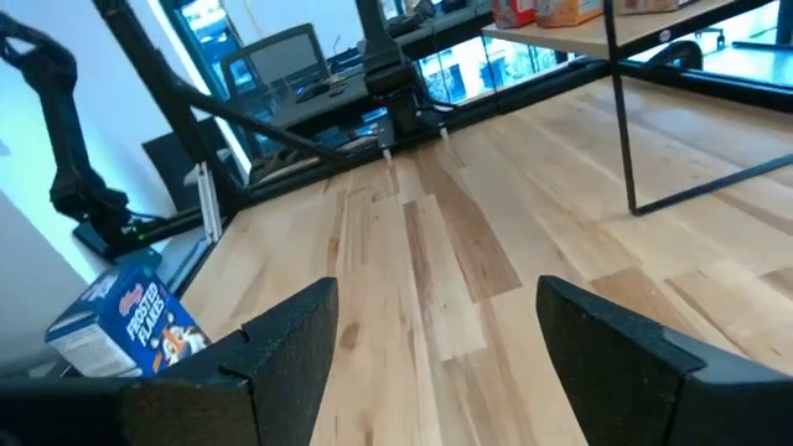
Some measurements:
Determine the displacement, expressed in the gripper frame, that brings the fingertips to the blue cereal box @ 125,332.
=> Using the gripper's own axes, the move from the fingertips to the blue cereal box @ 125,332 is 20.9 cm left, 11.6 cm down and 14.1 cm forward.
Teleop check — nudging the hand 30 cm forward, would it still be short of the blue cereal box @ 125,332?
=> no
